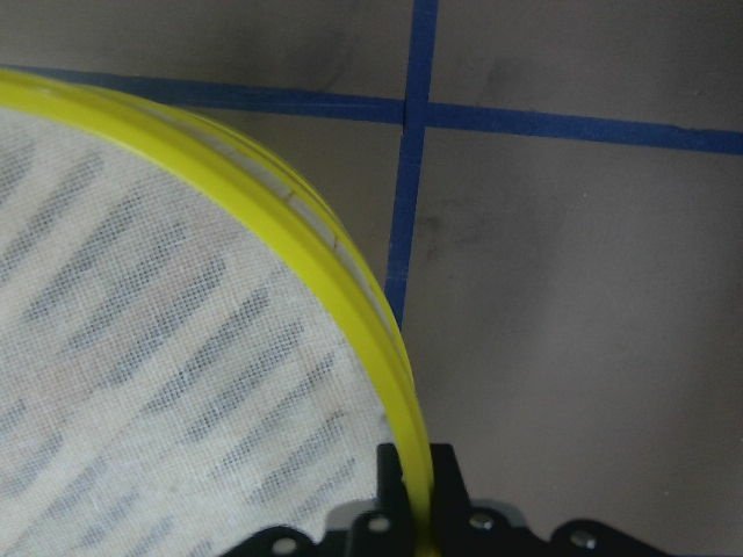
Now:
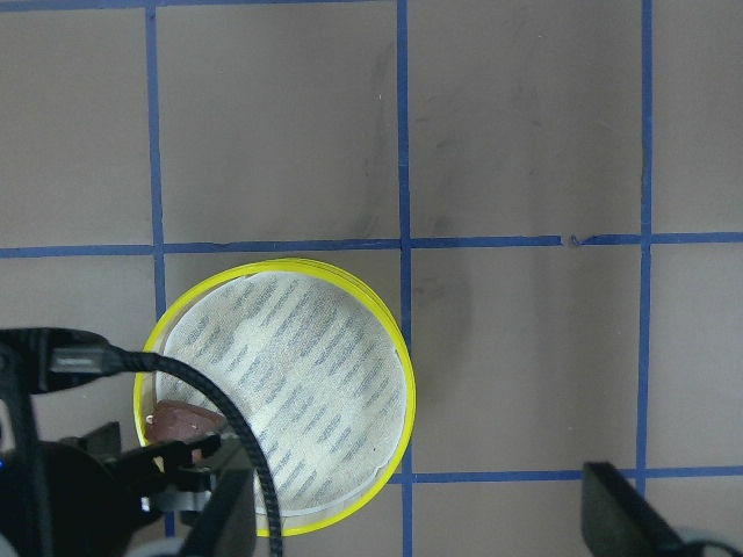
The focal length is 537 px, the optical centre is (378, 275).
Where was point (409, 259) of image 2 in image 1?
[418, 150]
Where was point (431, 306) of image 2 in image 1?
[452, 259]
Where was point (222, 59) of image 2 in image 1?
out of view
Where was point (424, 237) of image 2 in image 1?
[459, 103]
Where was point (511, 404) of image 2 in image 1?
[574, 451]
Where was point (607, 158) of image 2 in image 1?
out of view
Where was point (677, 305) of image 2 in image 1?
out of view
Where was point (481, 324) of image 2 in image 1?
[548, 303]
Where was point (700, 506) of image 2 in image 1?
out of view
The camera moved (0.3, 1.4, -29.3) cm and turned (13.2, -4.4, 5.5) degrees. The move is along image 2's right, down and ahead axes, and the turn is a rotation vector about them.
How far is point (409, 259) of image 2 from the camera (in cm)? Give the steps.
Same point in image 1: (418, 150)
Lens distortion: small
Without the rotation = (418, 150) rotated by (-13.2, 4.4, -5.5) degrees = (452, 270)
Disparity in x = 452 - 409 = 43 px
Pixels from centre = 452 - 378 = 74 px
Depth = (focal length × move right - pixels from centre × move ahead) / disparity = (537 × 0.3 - 74 × (-29.3)) / 43 = (161.1 - (-2168.2)) / 43 = 2329.3 / 43 = 54.2 cm
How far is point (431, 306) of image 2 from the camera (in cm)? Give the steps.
Same point in image 1: (452, 259)
Lens distortion: small
Without the rotation = (452, 259) rotated by (-13.2, 4.4, -5.5) degrees = (501, 375)
Disparity in x = 501 - 431 = 70 px
Pixels from centre = 501 - 378 = 123 px
Depth = (focal length × move right - pixels from centre × move ahead) / disparity = (537 × 0.3 - 123 × (-29.3)) / 70 = (161.1 - (-3603.9)) / 70 = 3765 / 70 = 53.8 cm
